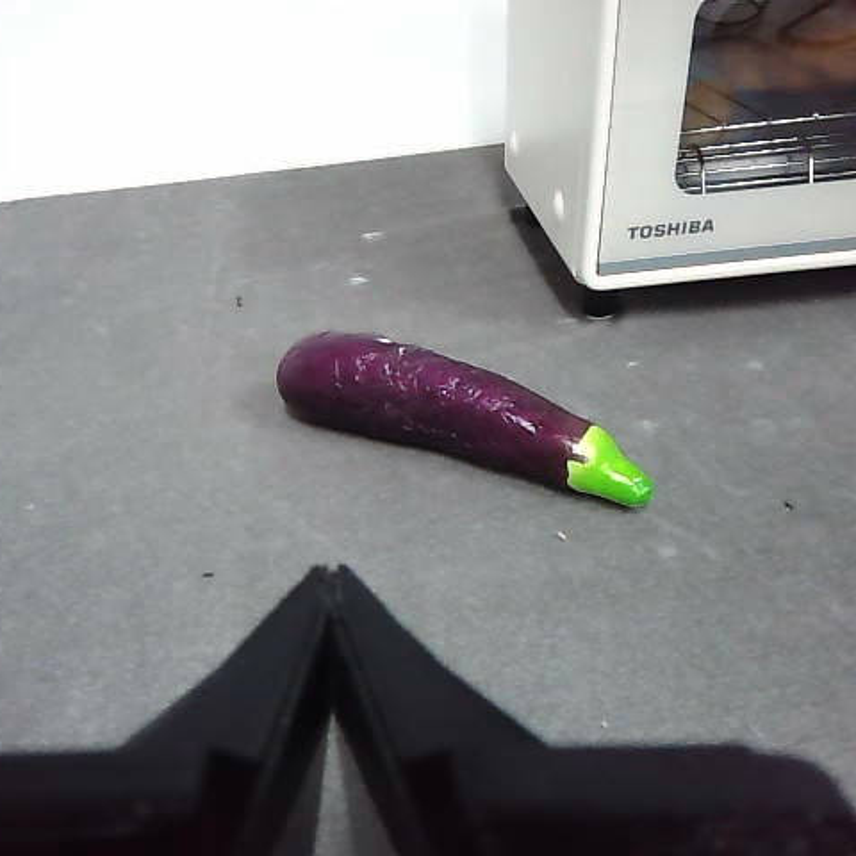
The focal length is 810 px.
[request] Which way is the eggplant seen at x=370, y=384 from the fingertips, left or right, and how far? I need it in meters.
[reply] Around 0.017 meters to the right.
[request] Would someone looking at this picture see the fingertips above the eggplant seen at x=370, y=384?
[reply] No.
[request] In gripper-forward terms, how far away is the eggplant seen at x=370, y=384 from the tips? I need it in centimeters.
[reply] Estimated 22.8 centimeters.
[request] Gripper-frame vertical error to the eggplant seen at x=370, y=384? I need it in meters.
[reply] It's 0.033 meters down in the gripper's frame.
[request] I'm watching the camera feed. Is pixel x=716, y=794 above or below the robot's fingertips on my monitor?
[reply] Pixel x=716, y=794 appears below the robot's fingertips in the image.
